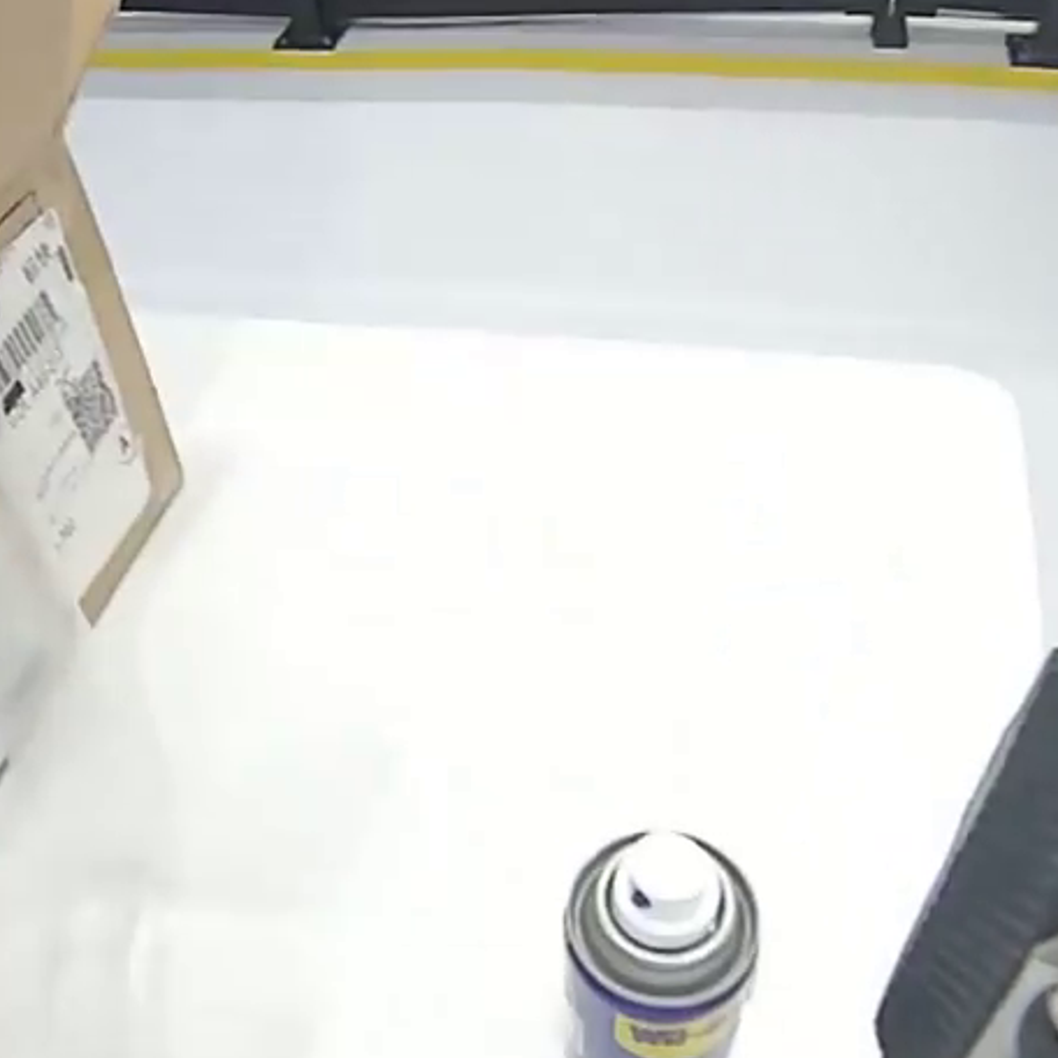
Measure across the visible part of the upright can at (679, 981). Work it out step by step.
True size ≈ 4.4 cm
Opposite edges: (564, 981), (752, 981)
Size in the image = 752 - 564 = 188 px
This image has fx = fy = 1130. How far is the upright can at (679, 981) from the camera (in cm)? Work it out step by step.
Distance = focal length · true size / size in the image = 1130 · 4.4 / 188 = 26.4 cm
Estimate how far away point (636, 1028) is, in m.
0.260
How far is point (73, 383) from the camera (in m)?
0.400
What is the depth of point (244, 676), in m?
0.421
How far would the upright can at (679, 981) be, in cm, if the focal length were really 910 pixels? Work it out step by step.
Distance = focal length · true size / size in the image = 910 · 4.4 / 188 = 21.3 cm
